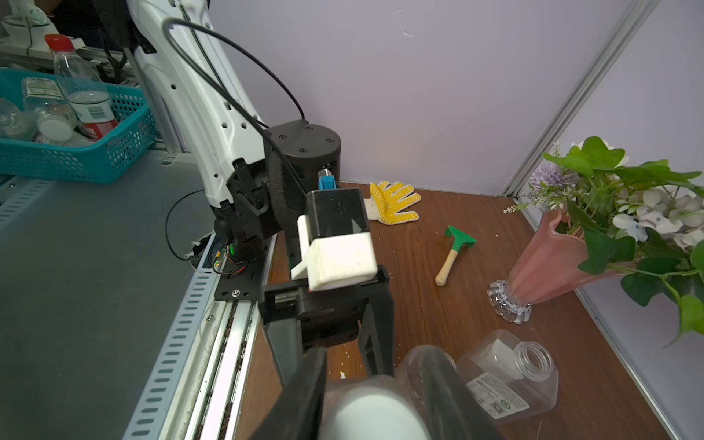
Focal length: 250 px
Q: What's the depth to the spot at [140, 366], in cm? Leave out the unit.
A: 36.0
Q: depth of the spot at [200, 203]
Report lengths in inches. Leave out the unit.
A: 22.9
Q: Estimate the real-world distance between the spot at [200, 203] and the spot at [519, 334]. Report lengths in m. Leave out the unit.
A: 0.749
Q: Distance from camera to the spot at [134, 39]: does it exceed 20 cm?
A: Yes
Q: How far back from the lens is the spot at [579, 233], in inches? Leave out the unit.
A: 13.9
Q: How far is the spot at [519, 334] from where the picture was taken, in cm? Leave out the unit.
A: 50.0
